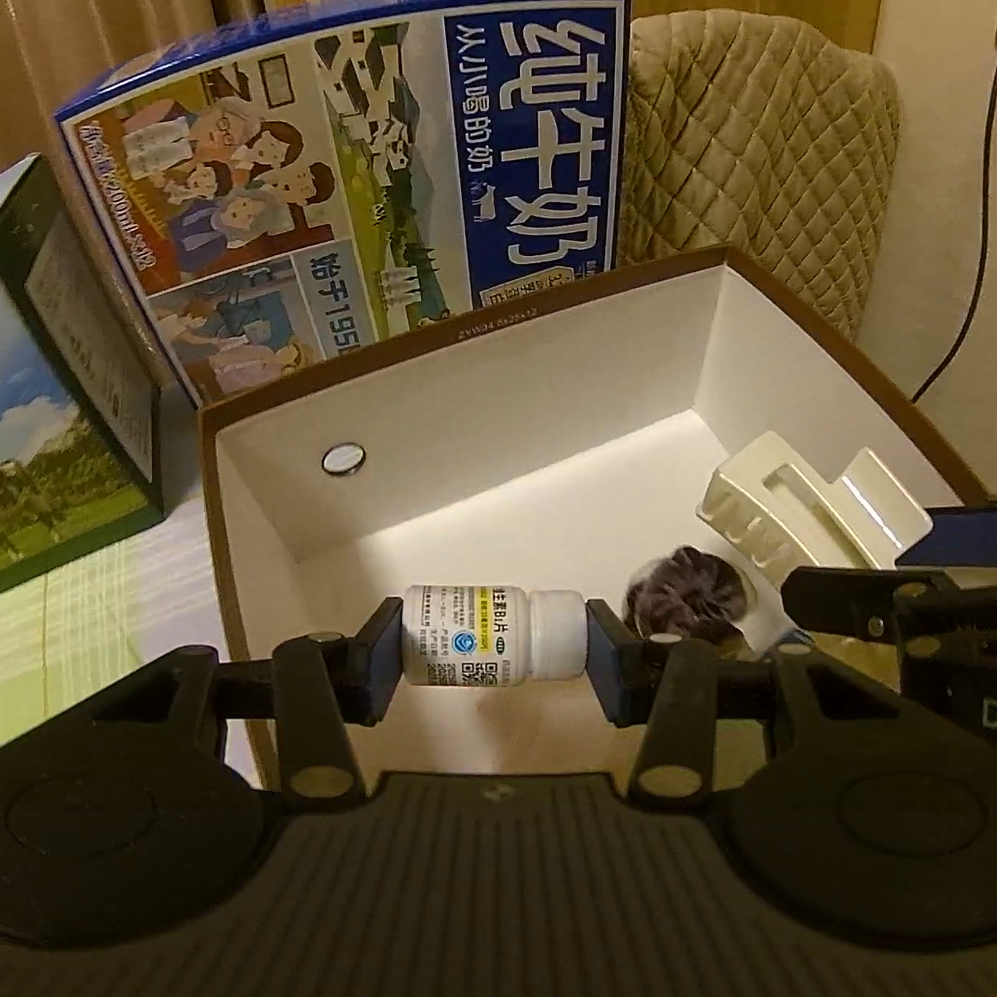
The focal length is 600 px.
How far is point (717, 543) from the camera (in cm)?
28.8
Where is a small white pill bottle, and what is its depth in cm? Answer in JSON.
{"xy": [462, 632], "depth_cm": 13.5}
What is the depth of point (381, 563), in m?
0.291
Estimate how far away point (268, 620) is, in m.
0.192
